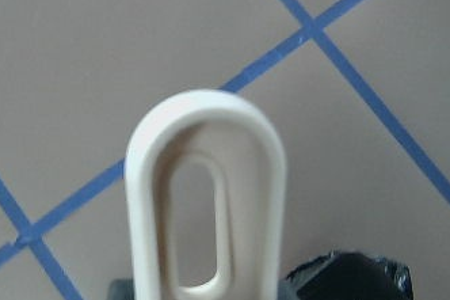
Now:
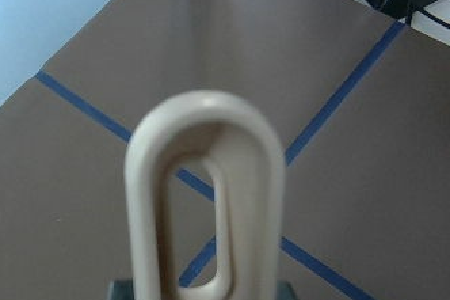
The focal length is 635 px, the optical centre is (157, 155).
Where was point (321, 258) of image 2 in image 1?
[385, 100]
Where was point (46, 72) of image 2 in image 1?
out of view
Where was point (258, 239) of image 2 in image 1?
moved
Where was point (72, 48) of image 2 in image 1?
out of view
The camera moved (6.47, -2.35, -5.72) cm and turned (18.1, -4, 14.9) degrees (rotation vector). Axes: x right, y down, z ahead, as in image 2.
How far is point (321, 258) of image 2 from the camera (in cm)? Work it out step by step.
In image 1: (385, 100)
Lens distortion: small
Corrected for the turn = (385, 100) rotated by (-18.1, 4, -14.9) degrees = (442, 236)
Disparity in x = 442 - 321 = 121 px
Pixels from centre = 442 - 157 = 285 px
Depth = (focal length * move right - pixels from centre * move ahead) / disparity = (635 * 6.47 - 285 * (-5.72)) / 121 = (4108.45 - (-1630.2)) / 121 = 5738.65 / 121 = 47.4 cm
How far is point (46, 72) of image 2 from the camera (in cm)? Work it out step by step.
In image 1: out of view, so can't triangulate
Depth ~ 59.5 cm
